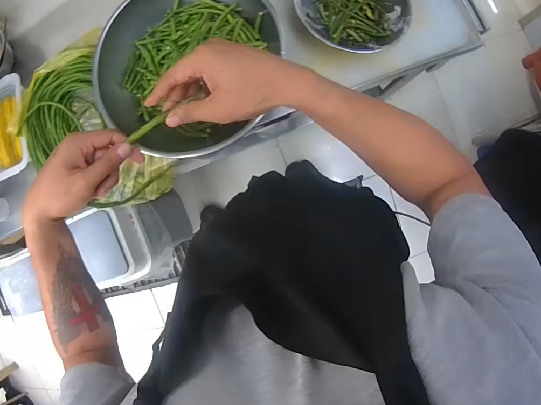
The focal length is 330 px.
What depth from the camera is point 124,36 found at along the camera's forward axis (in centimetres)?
48.5

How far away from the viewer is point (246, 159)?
132.4cm

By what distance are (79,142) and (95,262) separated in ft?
2.191

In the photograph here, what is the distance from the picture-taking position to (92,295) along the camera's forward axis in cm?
36.4

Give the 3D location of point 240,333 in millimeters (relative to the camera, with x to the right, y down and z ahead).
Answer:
(-21, 111, 264)

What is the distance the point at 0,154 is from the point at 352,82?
744 millimetres

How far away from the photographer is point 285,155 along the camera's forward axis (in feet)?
4.549

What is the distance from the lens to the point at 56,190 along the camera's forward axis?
0.273 metres

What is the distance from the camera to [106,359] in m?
0.374

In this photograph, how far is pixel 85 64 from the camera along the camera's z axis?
528mm

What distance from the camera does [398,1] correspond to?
44.2 cm

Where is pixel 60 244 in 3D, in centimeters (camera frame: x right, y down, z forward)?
(-23.4, 5.1, 31.6)

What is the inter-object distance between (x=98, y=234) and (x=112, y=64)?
535 mm

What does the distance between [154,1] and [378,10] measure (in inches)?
15.17

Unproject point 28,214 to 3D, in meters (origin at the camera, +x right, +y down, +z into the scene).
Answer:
(-0.244, 0.015, 0.272)

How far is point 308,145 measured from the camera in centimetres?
145.1
